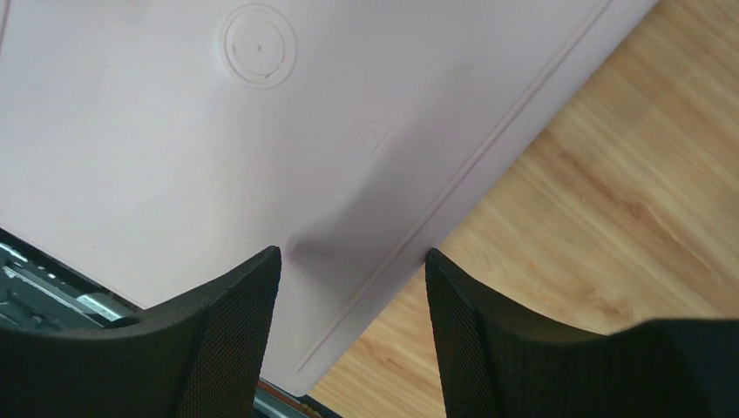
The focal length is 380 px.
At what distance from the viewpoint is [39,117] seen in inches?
5.32

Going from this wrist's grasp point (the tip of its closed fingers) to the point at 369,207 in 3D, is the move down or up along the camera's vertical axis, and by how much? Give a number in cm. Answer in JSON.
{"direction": "up", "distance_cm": 1.9}

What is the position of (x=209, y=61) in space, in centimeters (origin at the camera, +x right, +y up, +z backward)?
(-5.4, 5.0, -12.8)

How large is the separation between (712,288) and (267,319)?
0.265 metres

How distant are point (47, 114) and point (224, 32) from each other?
2.88 inches

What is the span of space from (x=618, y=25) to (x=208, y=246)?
0.532 ft

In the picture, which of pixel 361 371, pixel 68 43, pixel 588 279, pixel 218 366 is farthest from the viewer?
pixel 361 371

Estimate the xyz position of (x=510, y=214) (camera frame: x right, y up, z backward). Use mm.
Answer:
(87, -5, -225)

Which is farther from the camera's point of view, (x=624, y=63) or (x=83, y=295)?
(x=83, y=295)

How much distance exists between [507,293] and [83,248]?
232 mm

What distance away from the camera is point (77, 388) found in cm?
5.0

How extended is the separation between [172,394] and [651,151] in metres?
0.243

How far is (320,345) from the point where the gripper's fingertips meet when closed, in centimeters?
4.2

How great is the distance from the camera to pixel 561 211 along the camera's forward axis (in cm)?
22.1

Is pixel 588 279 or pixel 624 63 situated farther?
pixel 588 279

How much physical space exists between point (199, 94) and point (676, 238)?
0.264 meters

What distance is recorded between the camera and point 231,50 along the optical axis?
0.415 ft

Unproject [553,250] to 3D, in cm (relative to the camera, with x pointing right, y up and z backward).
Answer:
(11.6, -2.7, -23.0)

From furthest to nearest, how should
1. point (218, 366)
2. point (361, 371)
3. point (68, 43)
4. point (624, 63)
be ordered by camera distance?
1. point (361, 371)
2. point (624, 63)
3. point (68, 43)
4. point (218, 366)

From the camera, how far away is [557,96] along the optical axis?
0.391 feet

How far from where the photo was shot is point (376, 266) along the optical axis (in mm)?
144

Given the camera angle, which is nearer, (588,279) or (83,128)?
(83,128)

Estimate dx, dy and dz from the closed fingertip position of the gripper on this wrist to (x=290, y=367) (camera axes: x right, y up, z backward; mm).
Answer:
(-27, -51, -15)

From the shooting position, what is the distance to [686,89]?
19.0 cm

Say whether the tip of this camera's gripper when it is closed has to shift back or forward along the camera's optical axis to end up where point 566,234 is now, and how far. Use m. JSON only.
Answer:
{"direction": "forward", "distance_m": 0.076}

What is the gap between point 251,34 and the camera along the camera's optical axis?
0.124 metres

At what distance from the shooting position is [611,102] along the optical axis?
196 millimetres
